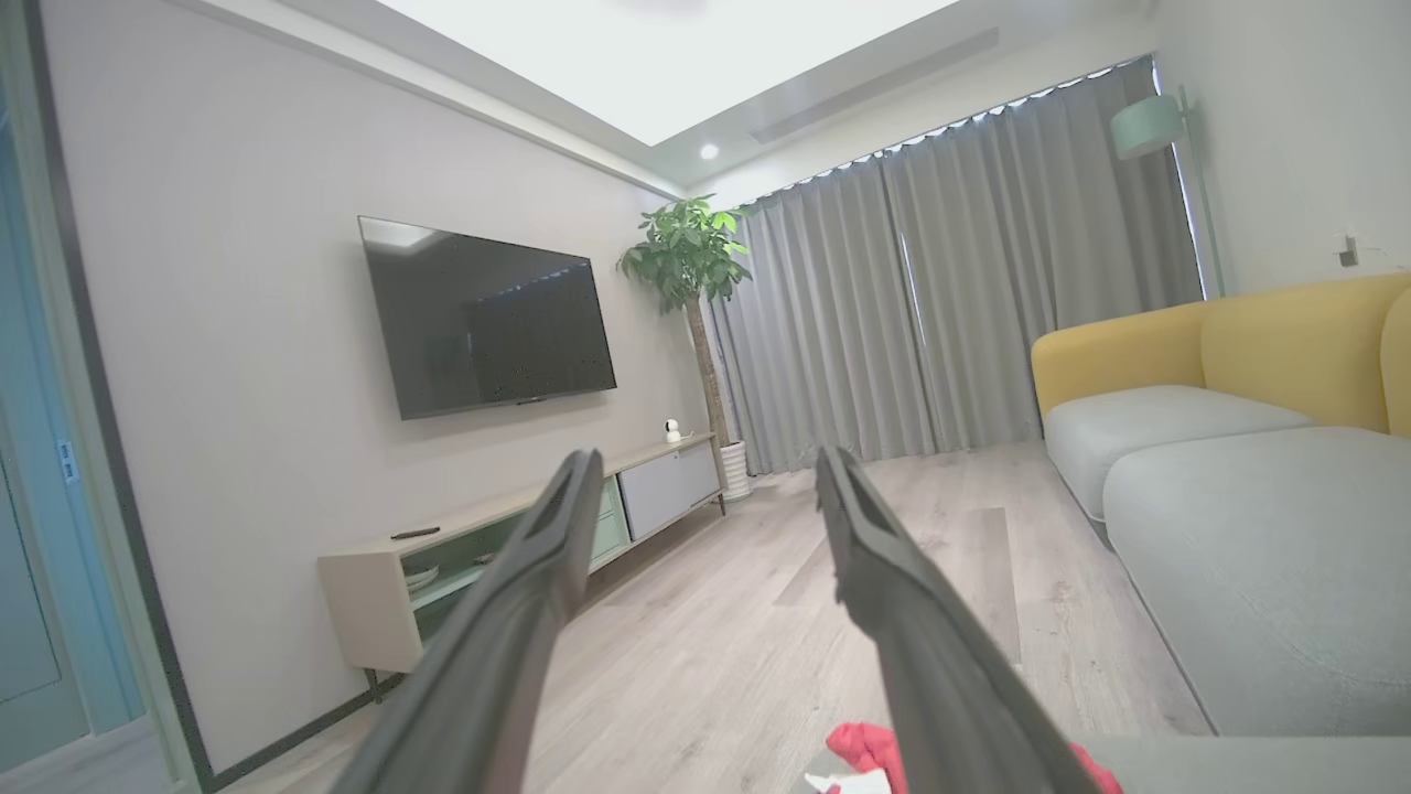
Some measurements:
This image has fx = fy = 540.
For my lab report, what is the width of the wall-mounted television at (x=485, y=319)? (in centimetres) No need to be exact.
about 71 cm
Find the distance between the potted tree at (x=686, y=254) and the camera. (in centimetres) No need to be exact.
about 326 cm
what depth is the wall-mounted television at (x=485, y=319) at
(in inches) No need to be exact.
about 88 in
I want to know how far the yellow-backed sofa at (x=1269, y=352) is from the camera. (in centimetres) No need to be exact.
about 164 cm
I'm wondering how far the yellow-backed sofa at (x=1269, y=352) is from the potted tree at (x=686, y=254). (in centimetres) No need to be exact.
about 263 cm
